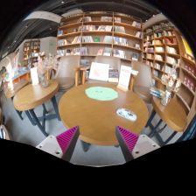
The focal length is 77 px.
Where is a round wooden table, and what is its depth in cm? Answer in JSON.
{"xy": [83, 109], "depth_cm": 41.4}
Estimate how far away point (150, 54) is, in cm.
252.8
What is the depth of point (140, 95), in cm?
87.3
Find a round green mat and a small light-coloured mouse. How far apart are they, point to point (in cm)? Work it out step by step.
Round green mat: pixel (101, 94), depth ~ 58.2 cm
Small light-coloured mouse: pixel (126, 114), depth ~ 37.4 cm
Offset across the image ~ 16.4 cm
Depth offset = 58.2 - 37.4 = 20.8 cm
Distance = sqrt(offset across the image**2 + depth offset**2) = sqrt(16.4**2 + 20.8**2) = 26.5 cm
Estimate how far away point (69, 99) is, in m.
0.488
